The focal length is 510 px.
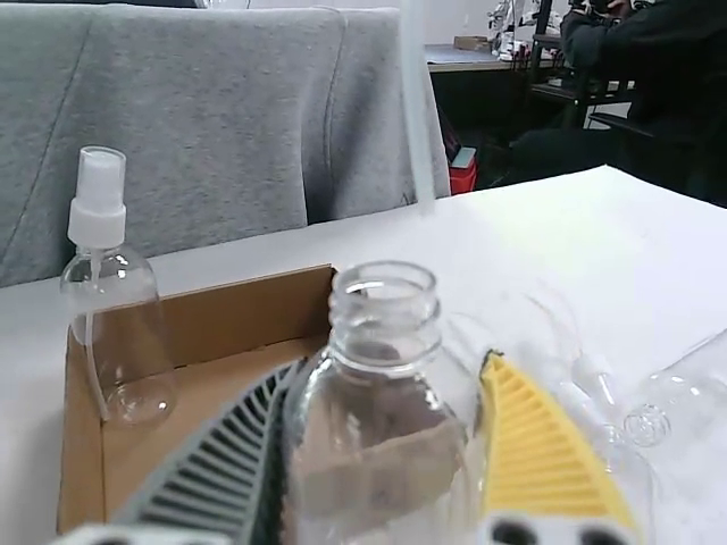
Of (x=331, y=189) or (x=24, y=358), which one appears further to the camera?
(x=331, y=189)

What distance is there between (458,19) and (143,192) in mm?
2233

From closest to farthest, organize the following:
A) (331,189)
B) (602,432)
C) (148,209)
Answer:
(602,432) → (148,209) → (331,189)

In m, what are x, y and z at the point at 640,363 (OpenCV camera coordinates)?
(0.167, 0.054, 0.312)

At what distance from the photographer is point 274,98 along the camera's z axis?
16.93 inches

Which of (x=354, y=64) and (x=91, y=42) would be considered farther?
(x=354, y=64)

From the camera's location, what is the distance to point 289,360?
32.7cm

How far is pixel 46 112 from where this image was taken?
0.352 m

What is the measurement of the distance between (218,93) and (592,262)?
1.076 feet

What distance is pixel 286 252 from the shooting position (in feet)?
1.502

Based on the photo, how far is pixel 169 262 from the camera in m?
0.442

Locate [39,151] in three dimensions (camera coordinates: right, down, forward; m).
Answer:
(-0.229, -0.087, 0.362)

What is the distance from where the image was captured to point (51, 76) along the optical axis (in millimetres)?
344

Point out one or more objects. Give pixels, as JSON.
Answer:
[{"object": "clear bottle", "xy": [686, 399]}]

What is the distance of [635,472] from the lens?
9.77 inches

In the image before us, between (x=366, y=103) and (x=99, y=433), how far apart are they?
355 mm

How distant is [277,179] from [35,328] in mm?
224

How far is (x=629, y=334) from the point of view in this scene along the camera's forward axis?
33.8 centimetres
